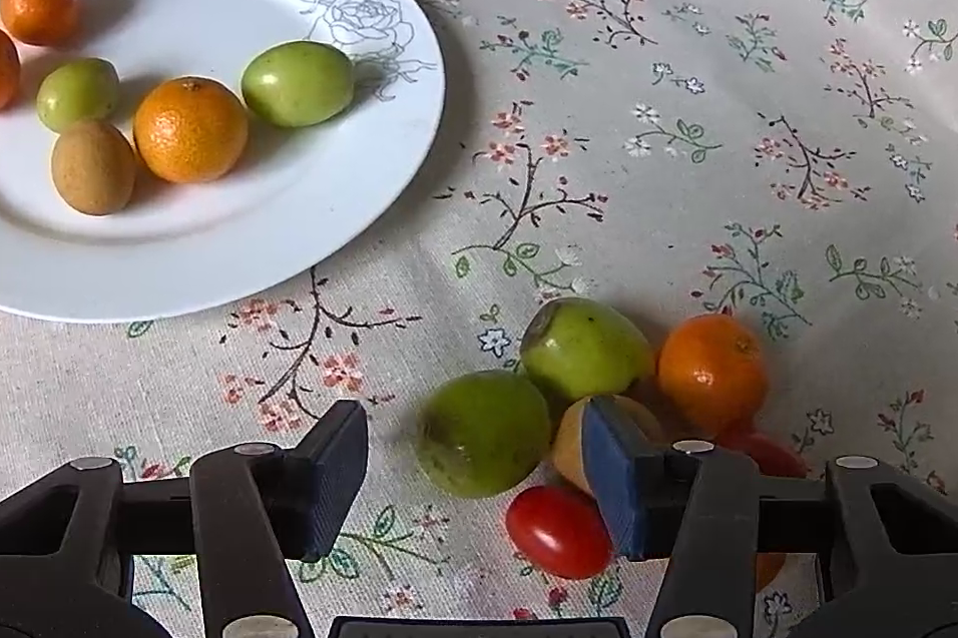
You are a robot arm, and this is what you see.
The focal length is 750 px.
If the green fruit at (x=482, y=428) tows the small orange at (x=37, y=7) behind it, which way is the pair heading in the image, left or right?
right
If the small orange at (x=37, y=7) were packed so it is in the same image column as the green fruit at (x=482, y=428), would that mean pushing it right?
yes
Sweeping a ruler's edge bottom-to-top across the picture, which object does it meet first, the green fruit at (x=482, y=428) or the small orange at (x=37, y=7)?
the green fruit
